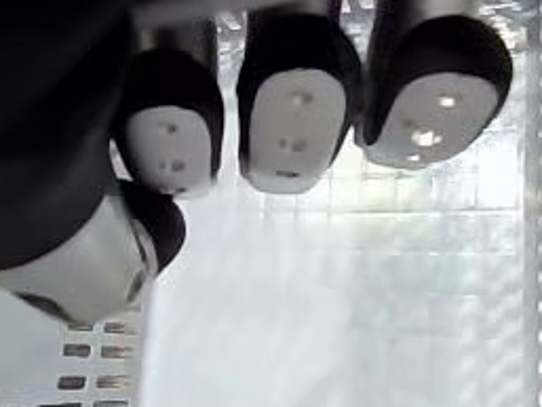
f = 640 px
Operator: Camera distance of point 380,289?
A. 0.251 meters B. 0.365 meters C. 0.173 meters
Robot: B. 0.365 meters
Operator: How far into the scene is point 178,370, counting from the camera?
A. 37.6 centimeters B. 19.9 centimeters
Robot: A. 37.6 centimeters
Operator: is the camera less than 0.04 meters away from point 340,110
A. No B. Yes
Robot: A. No
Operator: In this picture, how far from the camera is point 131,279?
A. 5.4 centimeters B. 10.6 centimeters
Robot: B. 10.6 centimeters
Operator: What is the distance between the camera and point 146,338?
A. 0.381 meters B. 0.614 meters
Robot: A. 0.381 meters
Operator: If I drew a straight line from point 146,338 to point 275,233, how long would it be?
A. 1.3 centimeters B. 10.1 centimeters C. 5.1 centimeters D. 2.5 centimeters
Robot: B. 10.1 centimeters
